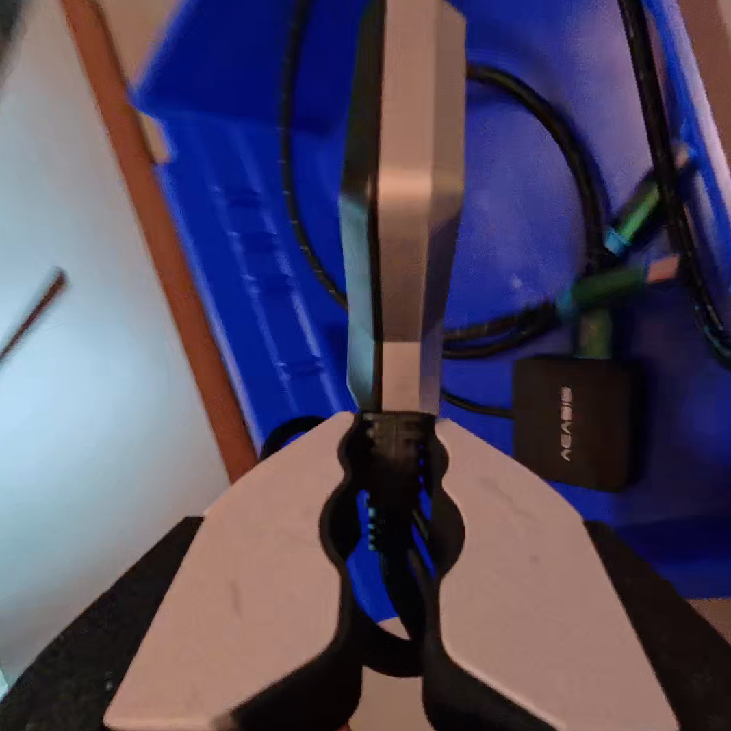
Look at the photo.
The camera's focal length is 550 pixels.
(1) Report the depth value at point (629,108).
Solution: 24 centimeters
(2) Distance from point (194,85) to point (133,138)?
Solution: 21 centimeters
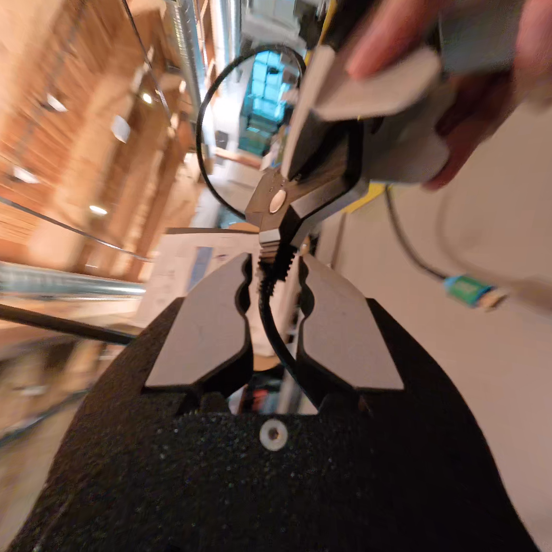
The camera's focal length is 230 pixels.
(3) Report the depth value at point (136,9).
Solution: 322 centimeters
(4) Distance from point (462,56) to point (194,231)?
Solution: 65 centimeters
